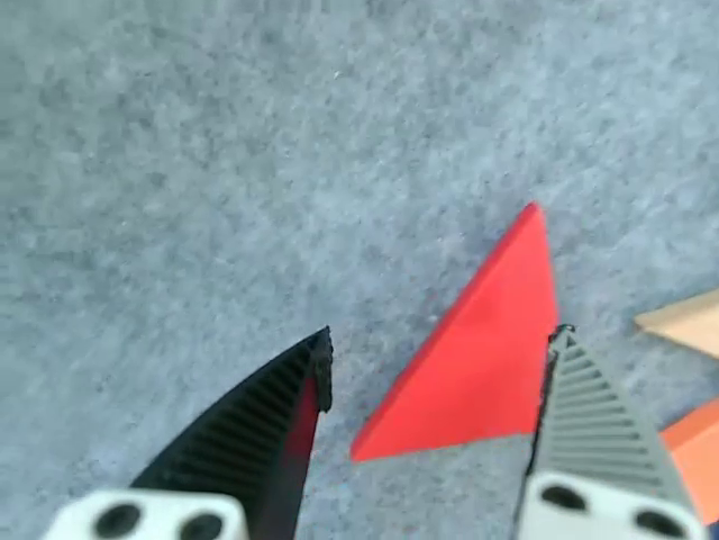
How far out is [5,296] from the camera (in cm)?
15.0

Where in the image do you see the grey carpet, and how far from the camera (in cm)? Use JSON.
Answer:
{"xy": [170, 169], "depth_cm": 13.4}

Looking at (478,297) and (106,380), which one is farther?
(106,380)

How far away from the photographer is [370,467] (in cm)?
17.0

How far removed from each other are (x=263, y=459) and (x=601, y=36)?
0.117 metres

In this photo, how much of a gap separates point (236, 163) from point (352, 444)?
96 mm

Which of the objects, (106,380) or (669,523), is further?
(106,380)

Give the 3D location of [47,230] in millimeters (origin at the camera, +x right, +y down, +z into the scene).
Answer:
(-87, -11, 141)

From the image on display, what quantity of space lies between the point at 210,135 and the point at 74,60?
0.036 meters

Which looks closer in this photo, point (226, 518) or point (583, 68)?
point (226, 518)

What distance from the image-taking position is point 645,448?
0.083m

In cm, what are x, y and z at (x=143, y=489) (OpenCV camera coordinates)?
(-3.2, 3.3, 7.6)

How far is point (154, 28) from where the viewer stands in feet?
0.396

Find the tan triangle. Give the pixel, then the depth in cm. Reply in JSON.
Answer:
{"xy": [685, 321], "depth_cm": 13.4}

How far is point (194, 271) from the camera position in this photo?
145 mm

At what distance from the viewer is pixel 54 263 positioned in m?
0.145

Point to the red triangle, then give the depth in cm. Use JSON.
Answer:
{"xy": [472, 360], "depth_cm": 14.7}

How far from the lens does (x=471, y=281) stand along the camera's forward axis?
0.142 metres

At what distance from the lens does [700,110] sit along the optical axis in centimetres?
12.3
